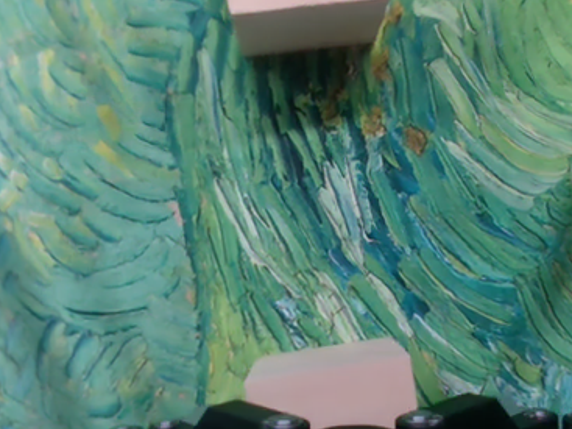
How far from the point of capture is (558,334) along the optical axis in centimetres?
30.7

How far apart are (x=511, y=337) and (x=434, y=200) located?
0.228 feet

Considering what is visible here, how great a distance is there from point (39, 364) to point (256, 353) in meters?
0.090

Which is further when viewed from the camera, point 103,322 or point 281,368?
point 103,322

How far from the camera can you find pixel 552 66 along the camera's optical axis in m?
0.311

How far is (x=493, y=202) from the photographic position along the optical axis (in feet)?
1.017

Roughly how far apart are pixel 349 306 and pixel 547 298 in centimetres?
8.9

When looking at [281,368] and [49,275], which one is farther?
[49,275]

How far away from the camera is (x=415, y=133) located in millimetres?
313

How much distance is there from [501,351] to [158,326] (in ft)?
0.490

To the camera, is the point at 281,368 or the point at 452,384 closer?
the point at 281,368

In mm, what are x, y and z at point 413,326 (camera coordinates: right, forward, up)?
(57, 309, -50)

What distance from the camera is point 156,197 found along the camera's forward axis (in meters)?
0.314

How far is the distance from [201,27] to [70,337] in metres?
0.145

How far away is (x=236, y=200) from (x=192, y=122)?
0.129ft

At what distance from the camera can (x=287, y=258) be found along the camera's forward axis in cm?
31.1

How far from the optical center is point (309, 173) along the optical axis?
31.3 centimetres

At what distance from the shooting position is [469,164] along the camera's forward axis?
312 mm

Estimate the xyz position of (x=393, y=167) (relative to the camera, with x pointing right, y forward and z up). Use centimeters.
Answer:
(4.8, 31.2, 2.1)

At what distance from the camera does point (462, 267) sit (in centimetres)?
30.9

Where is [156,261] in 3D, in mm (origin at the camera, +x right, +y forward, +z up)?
(-55, 313, -20)
